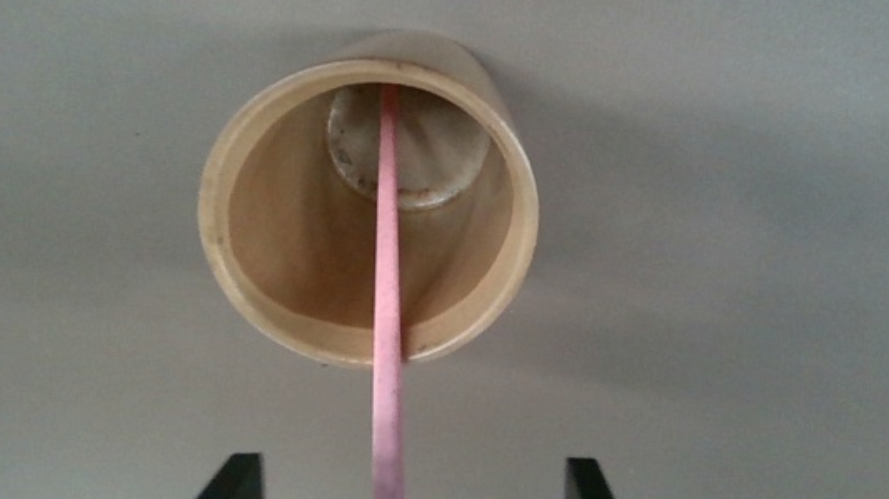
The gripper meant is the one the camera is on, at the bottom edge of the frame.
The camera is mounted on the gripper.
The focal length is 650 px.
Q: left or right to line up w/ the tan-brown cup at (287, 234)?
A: left
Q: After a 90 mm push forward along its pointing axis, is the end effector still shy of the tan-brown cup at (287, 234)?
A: No.
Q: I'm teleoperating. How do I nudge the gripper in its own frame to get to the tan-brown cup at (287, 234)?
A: 42 mm left / 59 mm up / 43 mm forward.
